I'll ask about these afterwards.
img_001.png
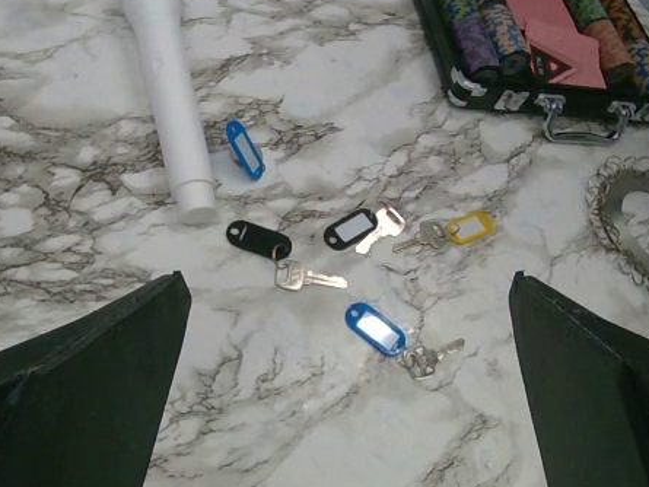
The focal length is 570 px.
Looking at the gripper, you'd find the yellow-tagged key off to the right in this shot.
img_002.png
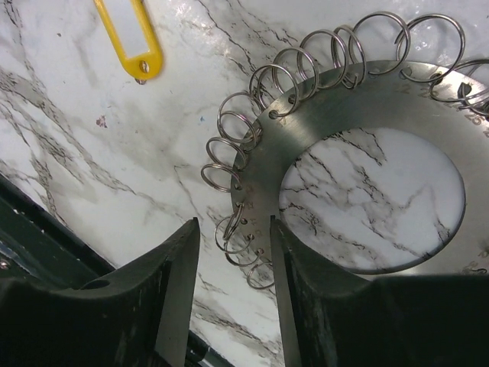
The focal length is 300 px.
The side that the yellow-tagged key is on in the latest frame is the left.
